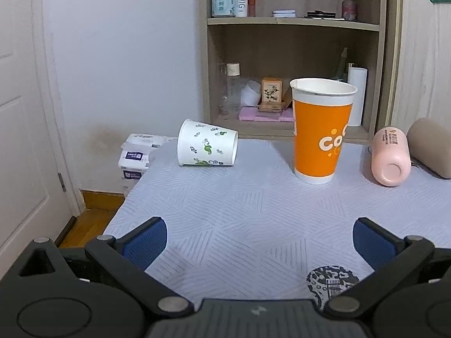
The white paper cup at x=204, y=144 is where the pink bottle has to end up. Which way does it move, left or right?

left

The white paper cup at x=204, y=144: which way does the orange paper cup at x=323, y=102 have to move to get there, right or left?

left

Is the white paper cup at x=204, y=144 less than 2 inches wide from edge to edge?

nope

